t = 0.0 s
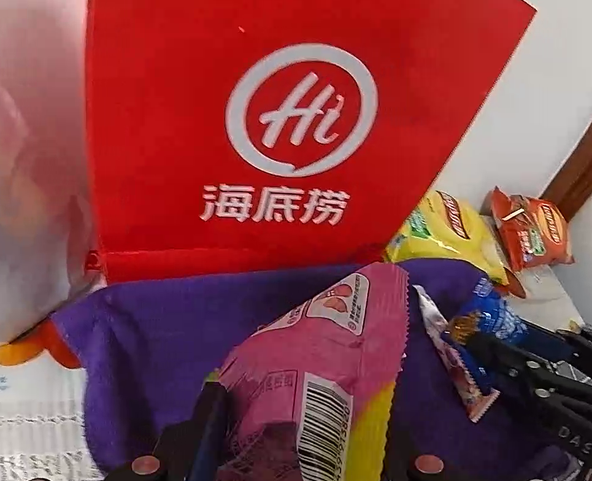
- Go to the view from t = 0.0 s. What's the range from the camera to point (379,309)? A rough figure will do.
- 12 cm
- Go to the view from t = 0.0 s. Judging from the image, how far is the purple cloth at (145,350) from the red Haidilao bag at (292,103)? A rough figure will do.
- 17 cm
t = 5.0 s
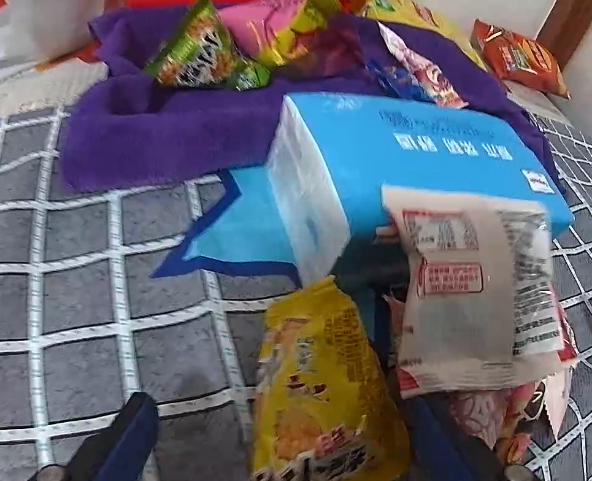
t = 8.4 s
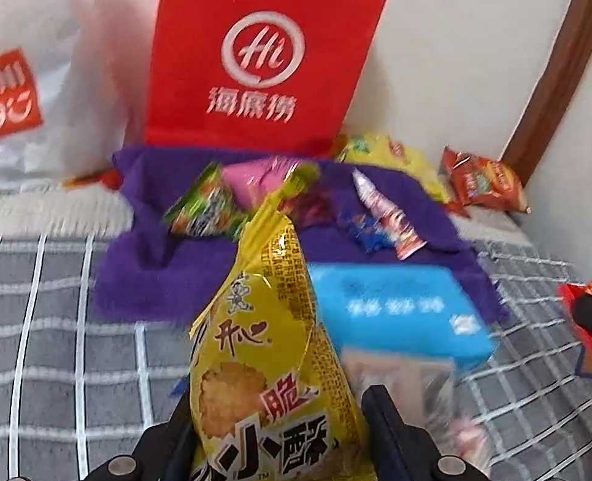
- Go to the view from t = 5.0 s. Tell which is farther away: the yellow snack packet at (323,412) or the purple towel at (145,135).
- the purple towel
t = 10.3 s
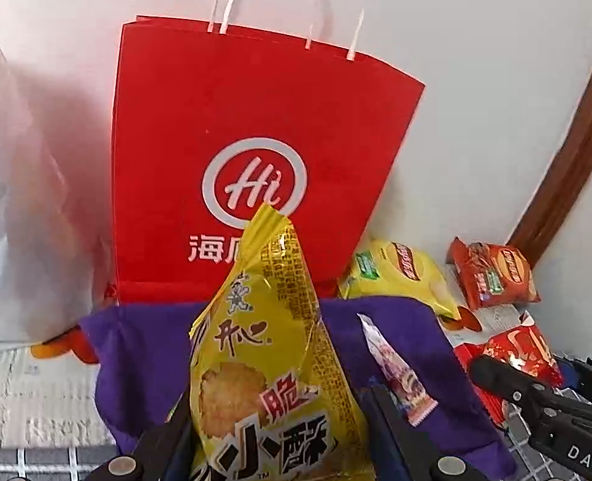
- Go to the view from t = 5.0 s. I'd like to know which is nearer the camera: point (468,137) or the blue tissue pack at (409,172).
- the blue tissue pack at (409,172)
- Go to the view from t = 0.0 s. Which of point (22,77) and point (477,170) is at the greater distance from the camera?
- point (477,170)
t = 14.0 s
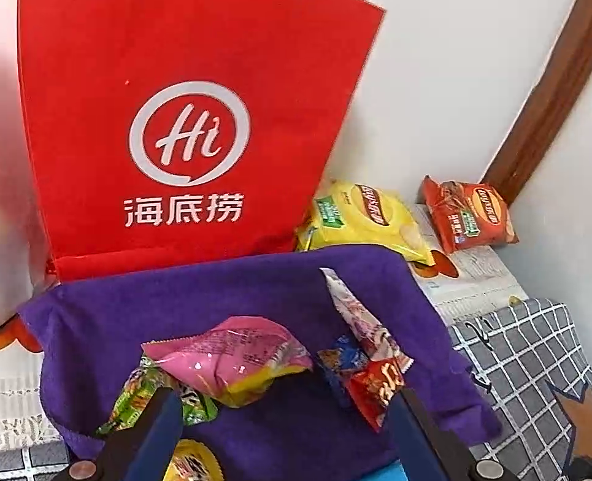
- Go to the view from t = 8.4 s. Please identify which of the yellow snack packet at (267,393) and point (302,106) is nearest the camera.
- the yellow snack packet at (267,393)
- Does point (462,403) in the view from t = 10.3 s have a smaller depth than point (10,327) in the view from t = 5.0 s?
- no
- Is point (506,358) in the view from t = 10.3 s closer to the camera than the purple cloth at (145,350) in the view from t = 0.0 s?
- yes
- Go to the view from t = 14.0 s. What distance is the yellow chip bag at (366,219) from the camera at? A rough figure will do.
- 44 cm
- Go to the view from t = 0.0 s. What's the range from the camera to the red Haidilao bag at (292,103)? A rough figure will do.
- 19 cm
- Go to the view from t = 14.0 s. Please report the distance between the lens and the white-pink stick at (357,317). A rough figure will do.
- 33 cm
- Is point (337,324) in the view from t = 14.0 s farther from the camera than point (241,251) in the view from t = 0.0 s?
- yes
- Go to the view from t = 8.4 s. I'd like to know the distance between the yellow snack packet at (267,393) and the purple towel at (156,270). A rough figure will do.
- 18 cm
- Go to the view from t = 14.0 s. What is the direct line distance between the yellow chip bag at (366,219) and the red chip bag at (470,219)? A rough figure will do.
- 21 cm
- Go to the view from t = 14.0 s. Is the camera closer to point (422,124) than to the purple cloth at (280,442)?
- no
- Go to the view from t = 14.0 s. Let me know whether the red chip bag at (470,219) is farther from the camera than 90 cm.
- no
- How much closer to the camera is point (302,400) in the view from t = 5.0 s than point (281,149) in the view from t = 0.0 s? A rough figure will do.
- 11 cm
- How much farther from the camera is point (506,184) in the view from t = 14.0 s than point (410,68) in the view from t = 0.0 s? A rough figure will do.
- 44 cm
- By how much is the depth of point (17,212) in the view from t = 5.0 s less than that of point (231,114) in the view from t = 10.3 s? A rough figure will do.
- 9 cm
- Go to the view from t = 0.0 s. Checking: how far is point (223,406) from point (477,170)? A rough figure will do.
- 48 cm
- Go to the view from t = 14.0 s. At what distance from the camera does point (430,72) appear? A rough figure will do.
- 43 cm
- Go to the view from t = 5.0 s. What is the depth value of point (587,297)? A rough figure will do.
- 22 cm
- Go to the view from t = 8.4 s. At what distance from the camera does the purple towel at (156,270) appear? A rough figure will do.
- 24 cm
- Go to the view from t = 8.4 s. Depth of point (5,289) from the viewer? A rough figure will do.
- 22 cm
